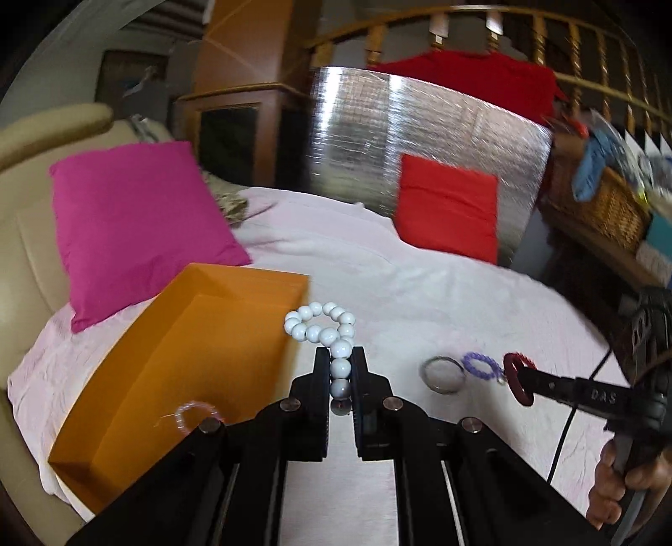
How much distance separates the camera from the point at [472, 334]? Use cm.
Depth: 38.9 centimeters.
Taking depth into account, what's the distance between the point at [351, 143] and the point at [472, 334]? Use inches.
I'd say 34.1 inches.
